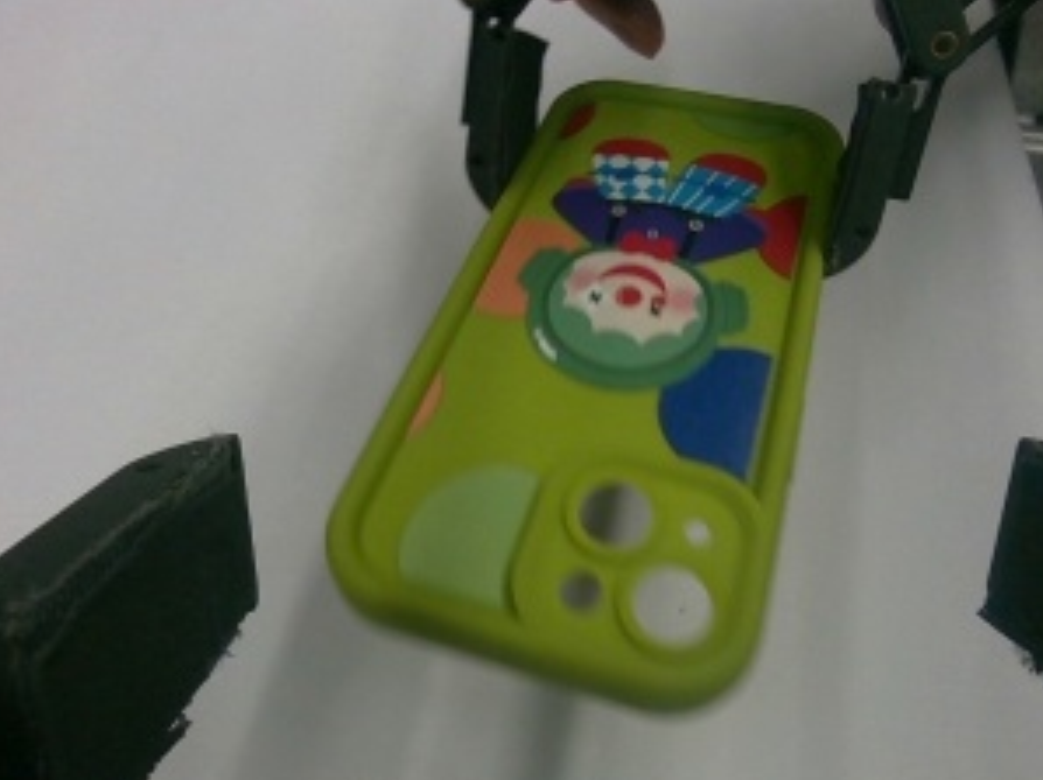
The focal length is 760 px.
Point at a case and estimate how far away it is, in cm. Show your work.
Pixel: (600, 428)
Edge pixels: (421, 349), (798, 423)
Span in pixels = √((798 - 421)² + (423 - 349)²) = 384 px
Real span ≈ 7.3 cm
Distance = focal length · real span / span in pixels = 760 · 7.3 / 384 = 14.4 cm
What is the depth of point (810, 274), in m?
0.160
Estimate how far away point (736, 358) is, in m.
0.150
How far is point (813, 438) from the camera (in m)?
0.241
